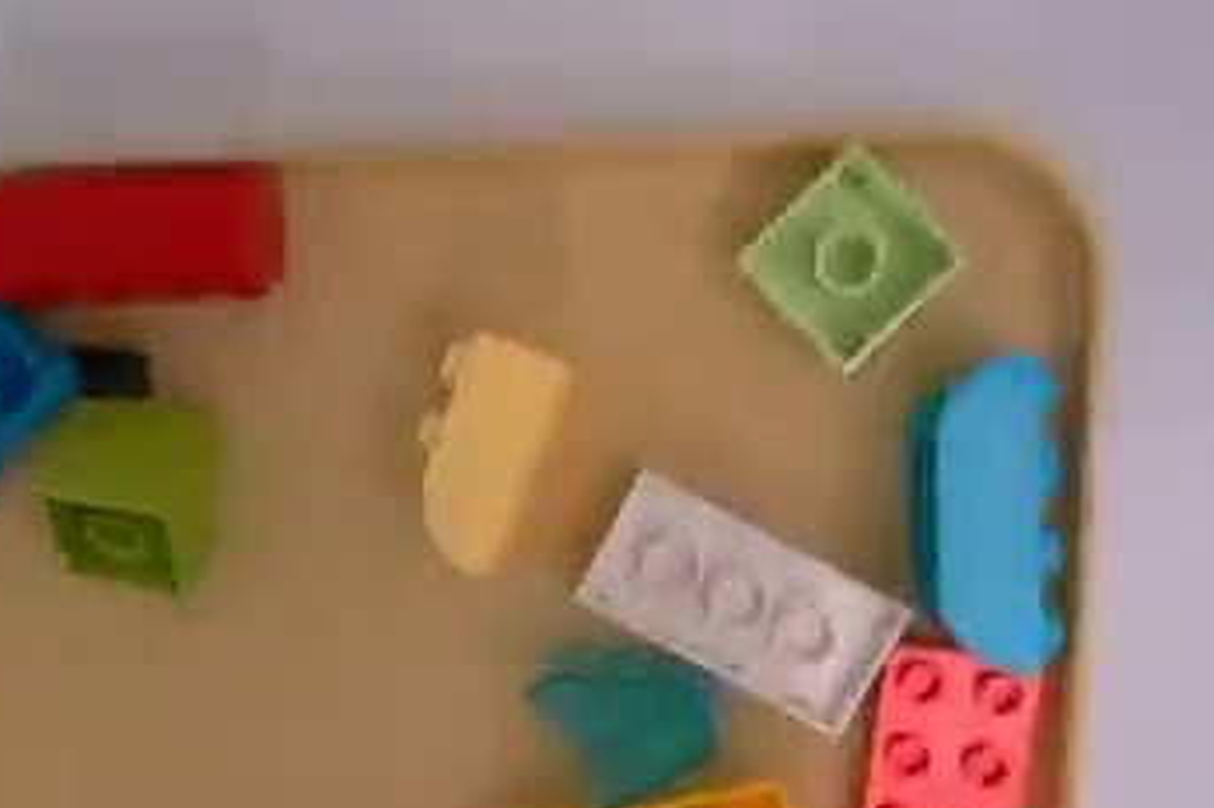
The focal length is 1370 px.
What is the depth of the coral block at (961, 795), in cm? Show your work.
Physical span ≈ 3.3 cm
Opposite edges: (865, 781), (1024, 804)
Apparent span = √((1024 − 865)² + (804 − 781)²) = 161 px
Depth = focal length × physical span / apparent span = 1370 × 3.3 / 161 = 28.1 cm
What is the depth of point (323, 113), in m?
0.30
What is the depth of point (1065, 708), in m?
0.29
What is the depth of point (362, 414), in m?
0.31
